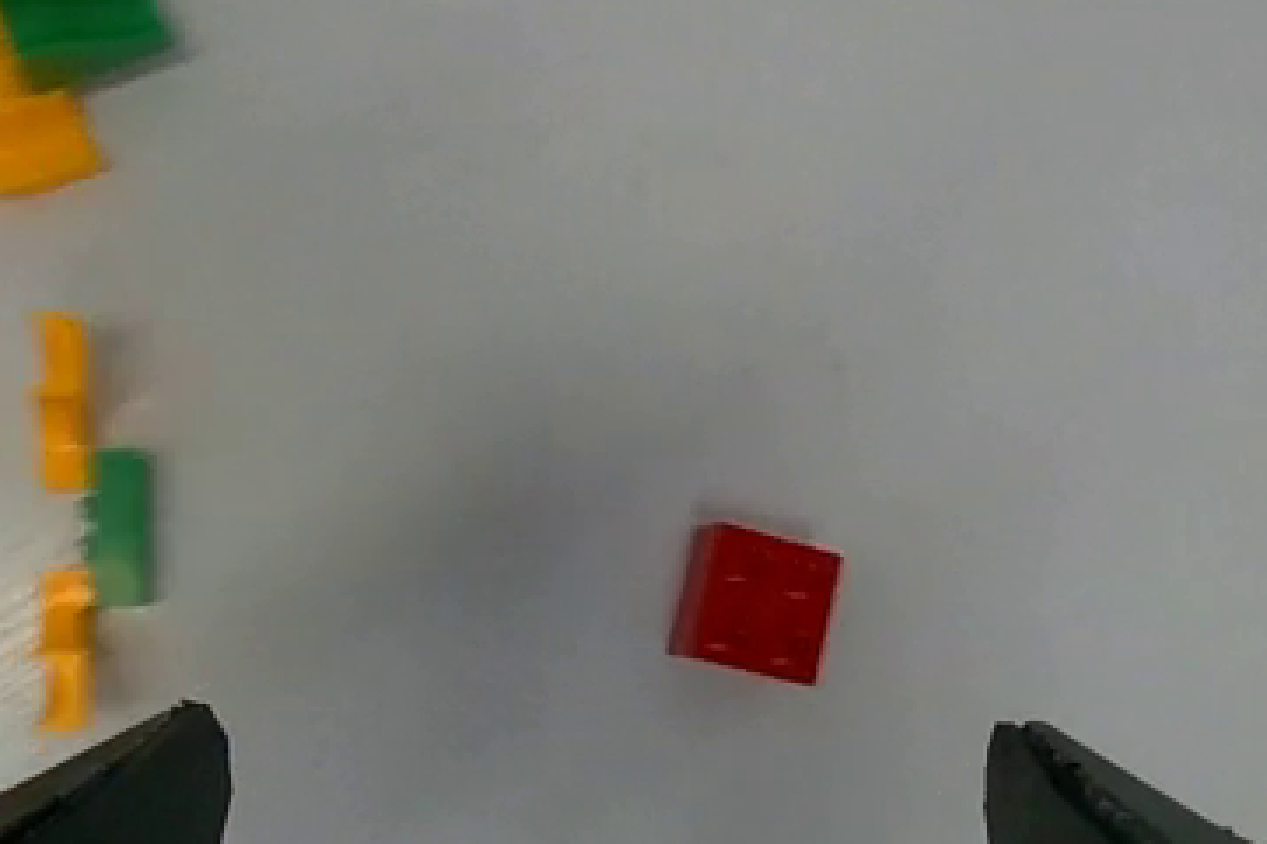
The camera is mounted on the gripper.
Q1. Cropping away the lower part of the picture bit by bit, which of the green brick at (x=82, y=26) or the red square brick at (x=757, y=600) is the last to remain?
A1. The green brick.

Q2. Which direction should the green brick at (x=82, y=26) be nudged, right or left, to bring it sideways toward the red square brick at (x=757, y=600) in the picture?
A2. Right.

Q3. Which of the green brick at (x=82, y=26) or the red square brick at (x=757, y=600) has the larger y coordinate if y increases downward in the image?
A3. The red square brick.

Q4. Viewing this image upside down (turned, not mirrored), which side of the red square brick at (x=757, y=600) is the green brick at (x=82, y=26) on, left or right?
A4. Right.

